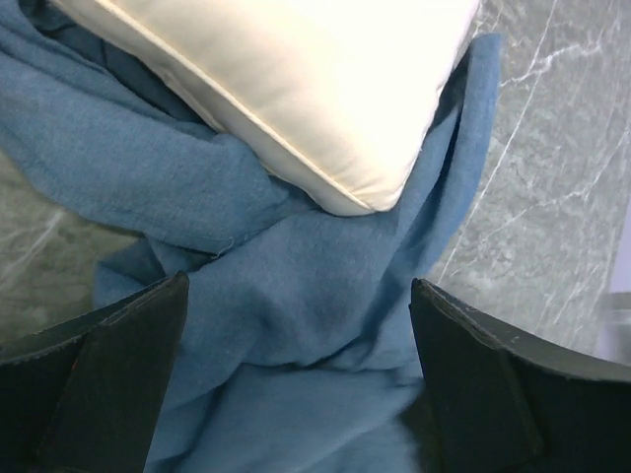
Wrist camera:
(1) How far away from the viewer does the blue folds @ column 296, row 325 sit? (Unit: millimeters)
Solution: Approximately 213 mm.
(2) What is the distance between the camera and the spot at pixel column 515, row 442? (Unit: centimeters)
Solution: Approximately 7.2 cm.
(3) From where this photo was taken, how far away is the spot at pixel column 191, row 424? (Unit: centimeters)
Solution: Approximately 21.2 cm.
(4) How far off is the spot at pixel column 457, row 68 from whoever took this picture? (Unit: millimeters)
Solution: Approximately 232 mm.
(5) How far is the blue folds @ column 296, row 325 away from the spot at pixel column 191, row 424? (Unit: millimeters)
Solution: Approximately 80 mm.
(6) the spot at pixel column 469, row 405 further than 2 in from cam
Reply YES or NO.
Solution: YES.
